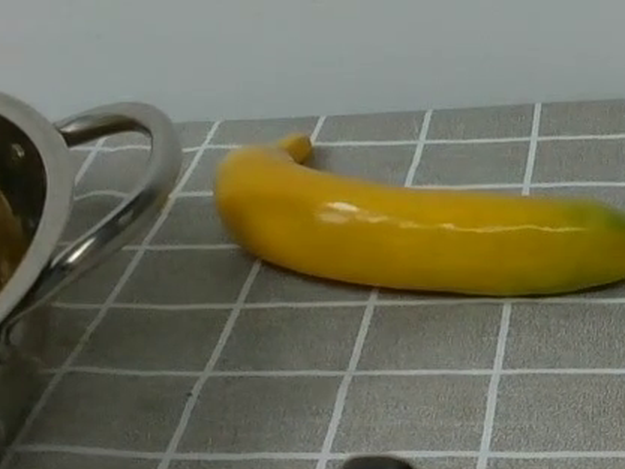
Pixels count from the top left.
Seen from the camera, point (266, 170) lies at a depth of 19.6 inches.
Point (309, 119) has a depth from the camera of 23.9 inches.
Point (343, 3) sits 22.7 inches from the camera.
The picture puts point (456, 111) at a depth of 23.1 inches.
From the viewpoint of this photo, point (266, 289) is 19.2 inches away.
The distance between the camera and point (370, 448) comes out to 16.0 inches.
